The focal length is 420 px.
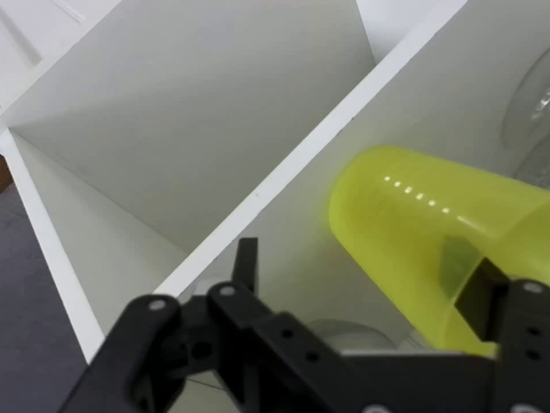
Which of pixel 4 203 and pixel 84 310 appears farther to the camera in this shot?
pixel 4 203

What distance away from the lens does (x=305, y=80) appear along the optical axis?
1.635ft

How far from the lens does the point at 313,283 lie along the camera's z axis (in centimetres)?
25.2

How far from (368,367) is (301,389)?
2.0cm

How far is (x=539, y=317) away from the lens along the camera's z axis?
0.320 feet

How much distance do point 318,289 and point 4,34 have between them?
457 millimetres

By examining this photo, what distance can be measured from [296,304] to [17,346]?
1540mm

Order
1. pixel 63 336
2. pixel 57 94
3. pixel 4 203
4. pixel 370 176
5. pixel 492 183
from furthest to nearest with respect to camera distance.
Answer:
pixel 63 336, pixel 4 203, pixel 57 94, pixel 370 176, pixel 492 183

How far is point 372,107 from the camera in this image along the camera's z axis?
0.200 m

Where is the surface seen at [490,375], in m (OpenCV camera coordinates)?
(0.045, 0.035, 0.088)

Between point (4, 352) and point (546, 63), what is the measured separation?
1.687 metres

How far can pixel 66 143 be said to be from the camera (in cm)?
37.9

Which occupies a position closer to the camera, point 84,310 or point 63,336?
point 84,310

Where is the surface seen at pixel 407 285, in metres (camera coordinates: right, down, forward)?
(0.053, 0.032, 0.169)

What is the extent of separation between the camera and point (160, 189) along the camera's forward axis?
46.1cm

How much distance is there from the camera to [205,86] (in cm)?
43.0

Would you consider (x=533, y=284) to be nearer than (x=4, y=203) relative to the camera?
Yes

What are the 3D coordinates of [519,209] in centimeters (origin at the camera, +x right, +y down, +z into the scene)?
(8.3, 0.1, 14.3)

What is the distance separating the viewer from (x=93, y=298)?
216 mm

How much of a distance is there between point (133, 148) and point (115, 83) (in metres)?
0.067

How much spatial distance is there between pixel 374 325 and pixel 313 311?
9.9 centimetres

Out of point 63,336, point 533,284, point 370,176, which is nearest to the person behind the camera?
point 533,284

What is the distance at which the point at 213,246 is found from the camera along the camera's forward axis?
0.190 meters
